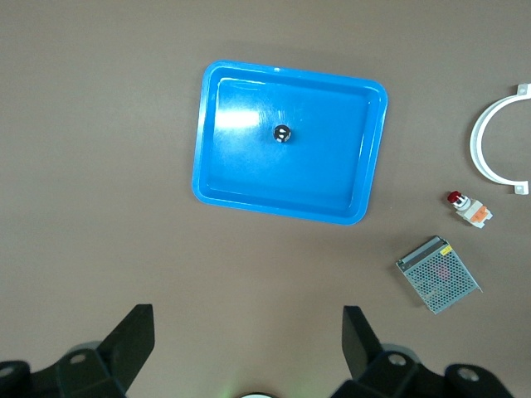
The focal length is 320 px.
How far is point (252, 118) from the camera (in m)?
0.610
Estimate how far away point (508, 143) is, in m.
0.594
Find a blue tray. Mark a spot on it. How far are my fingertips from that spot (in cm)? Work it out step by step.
Where the fingertips would meet: at (247, 324), depth ≈ 16.4 cm
Blue tray: at (212, 179), depth ≈ 63.3 cm
Ahead = object depth − fingertip depth = 63.3 − 16.4 = 46.9 cm
Right of the fingertips ≈ -9.8 cm
Down from the fingertips ≈ -10.8 cm
Total distance = √(ahead² + right² + down²) = √(46.9² + (-9.8)² + (-10.8)²) = 49.1 cm
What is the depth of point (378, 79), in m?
0.587
